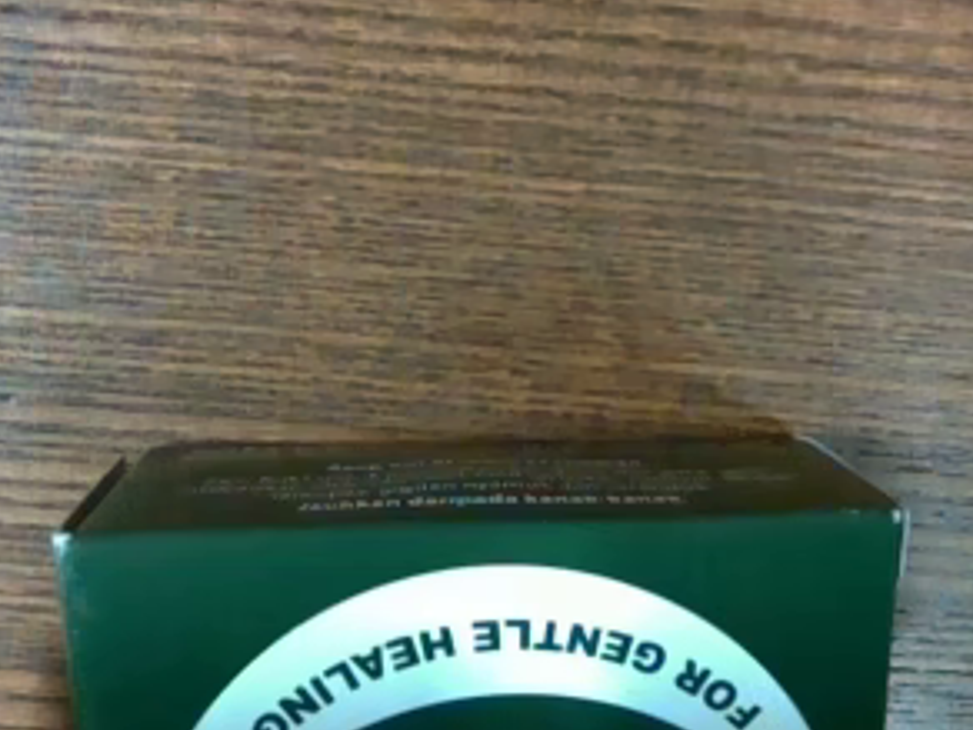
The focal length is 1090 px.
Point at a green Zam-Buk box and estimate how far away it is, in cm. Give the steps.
Position in the image: (481, 675)
Edges: (76, 711), (885, 705)
Span in pixels = sqrt((885 - 76)**2 + (711 - 705)**2) = 809 px
Actual span ~ 6.2 cm
Depth = focal length * actual span / span in pixels = 1090 * 6.2 / 809 = 8.4 cm
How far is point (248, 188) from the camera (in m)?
0.097
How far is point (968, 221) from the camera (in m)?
0.103
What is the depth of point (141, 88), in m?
0.095
